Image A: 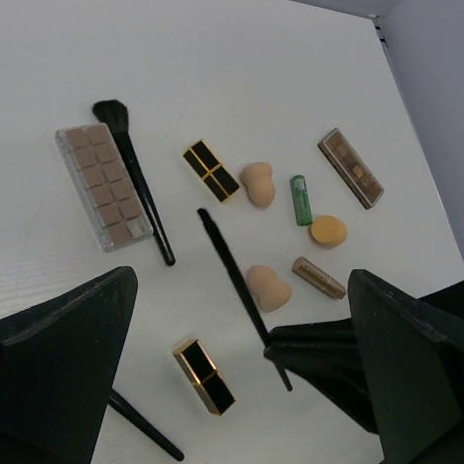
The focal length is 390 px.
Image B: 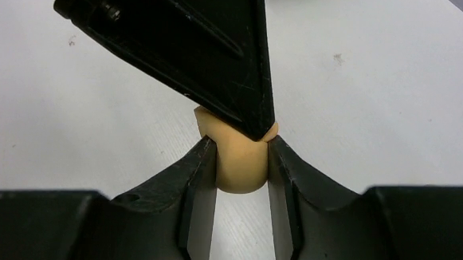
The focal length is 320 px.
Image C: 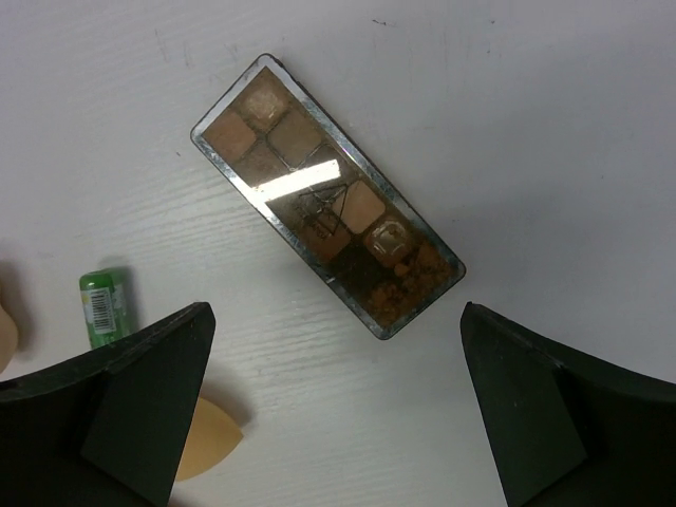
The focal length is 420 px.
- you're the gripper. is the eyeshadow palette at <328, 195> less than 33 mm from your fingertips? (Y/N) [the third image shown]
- N
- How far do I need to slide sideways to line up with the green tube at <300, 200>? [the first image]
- 62 mm right
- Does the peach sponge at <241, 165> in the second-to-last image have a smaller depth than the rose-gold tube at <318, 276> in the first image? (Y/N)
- Y
